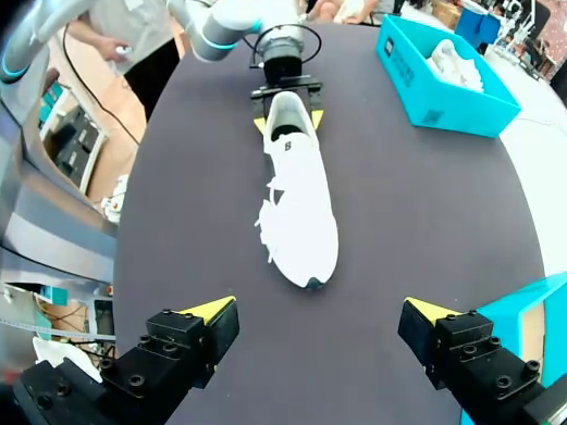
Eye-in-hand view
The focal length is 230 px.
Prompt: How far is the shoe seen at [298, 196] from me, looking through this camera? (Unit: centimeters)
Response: Somewhere near 29.4 centimeters.

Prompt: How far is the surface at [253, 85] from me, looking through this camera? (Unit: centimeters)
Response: Somewhere near 50.7 centimeters.

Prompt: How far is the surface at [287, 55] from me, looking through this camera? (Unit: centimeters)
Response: Somewhere near 31.8 centimeters.

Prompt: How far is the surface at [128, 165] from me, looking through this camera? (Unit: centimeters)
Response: Somewhere near 145.3 centimeters.

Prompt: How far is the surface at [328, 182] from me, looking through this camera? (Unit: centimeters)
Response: Somewhere near 38.9 centimeters.

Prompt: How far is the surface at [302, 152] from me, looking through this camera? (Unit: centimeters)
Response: Somewhere near 30.0 centimeters.

